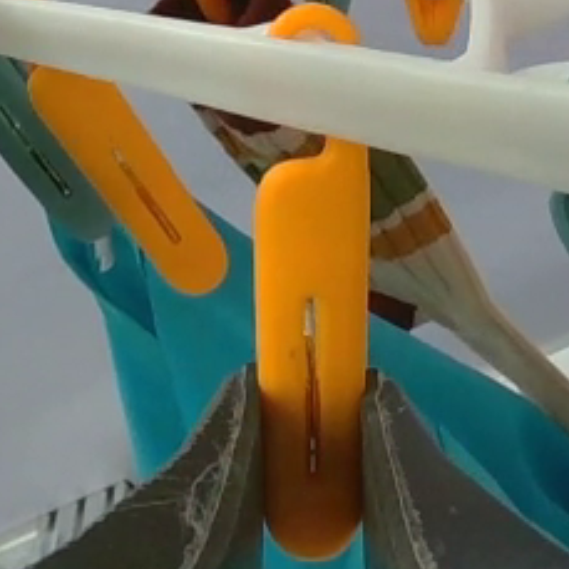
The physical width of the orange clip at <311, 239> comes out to 1.5 cm.
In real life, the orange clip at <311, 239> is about 5.4 cm long.
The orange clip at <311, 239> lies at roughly 12.9 cm from the camera.
